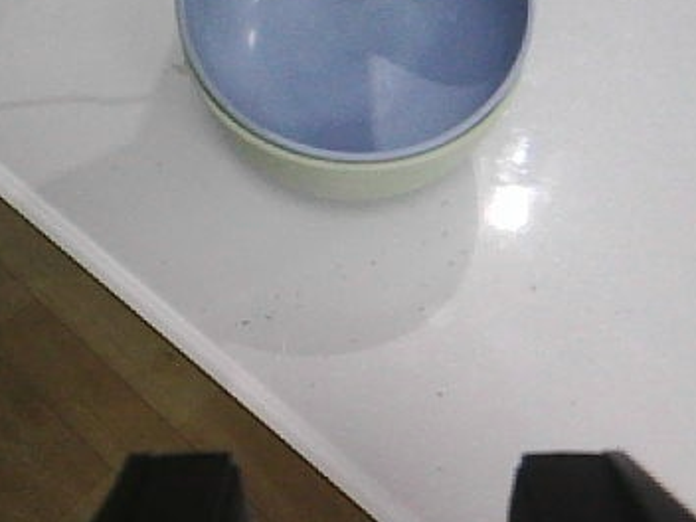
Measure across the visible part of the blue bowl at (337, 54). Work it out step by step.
Real size ≈ 13.3 cm
Opposite edges: (179, 11), (528, 3)
Size in the image = √((528 - 179)² + (11 - 3)²) = 349 px
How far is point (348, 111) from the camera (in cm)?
41.6
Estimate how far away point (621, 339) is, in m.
0.38
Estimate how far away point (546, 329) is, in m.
0.38
